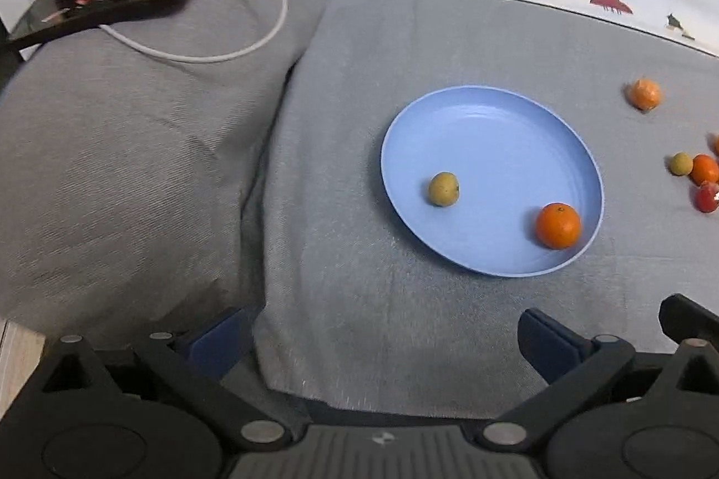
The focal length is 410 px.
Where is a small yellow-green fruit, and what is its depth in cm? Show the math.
Position in the image: (445, 186)
Endpoints: (443, 172), (443, 206)
Size in the image = 206 - 172 = 34 px
True size ~ 2.7 cm
Distance = focal length * true size / size in the image = 410 * 2.7 / 34 = 32.6 cm
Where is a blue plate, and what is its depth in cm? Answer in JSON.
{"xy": [513, 156], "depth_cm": 36.7}
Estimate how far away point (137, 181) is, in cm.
19.0
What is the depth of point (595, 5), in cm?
54.1
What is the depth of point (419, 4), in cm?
50.2
